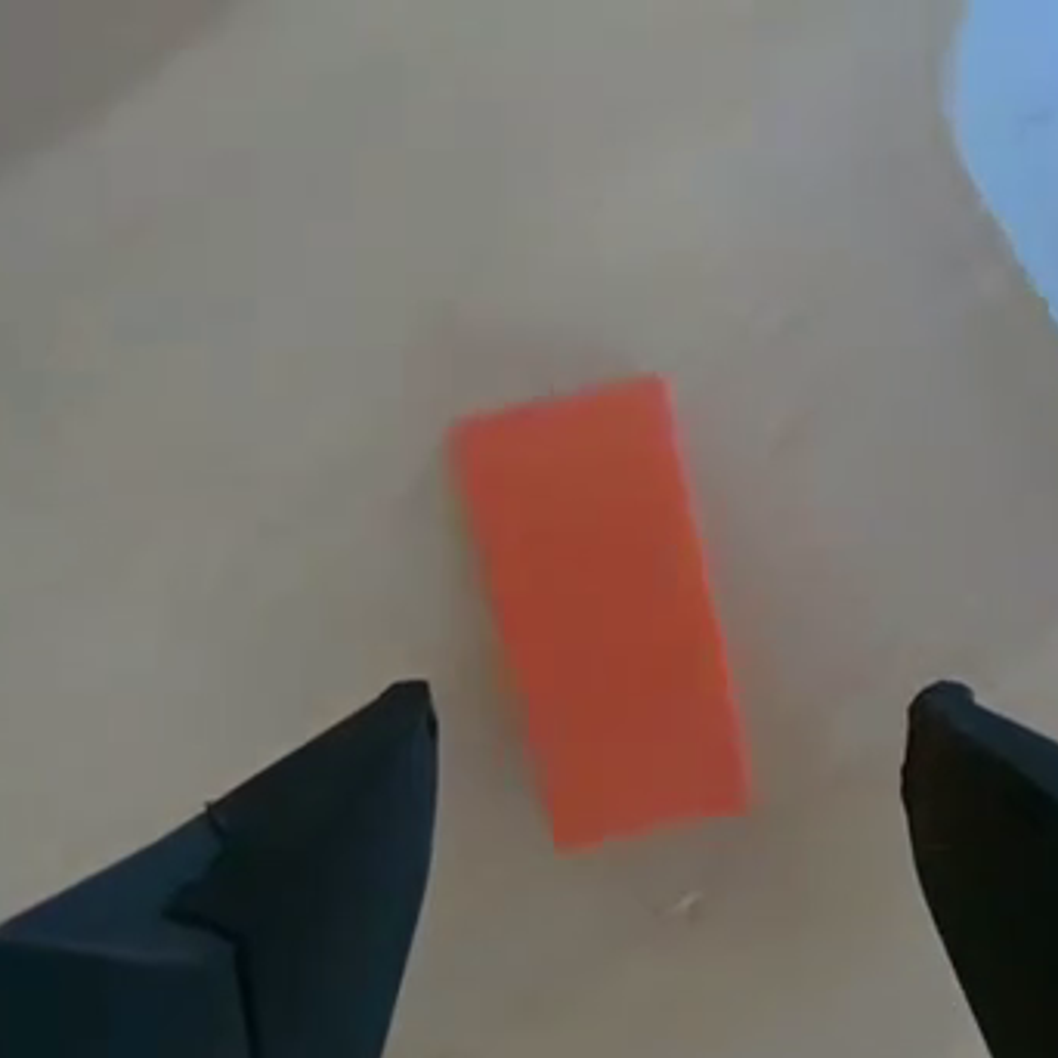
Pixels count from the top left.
How long is the red block at <601, 614>? Answer in millimetres.
Answer:
~62 millimeters.
What's the red block at <601, 614>'s width? Answer in millimetres.
Answer:
~30 millimeters.
Range to the red block at <601, 614>? Answer in millimetres.
Answer:
~138 millimeters.
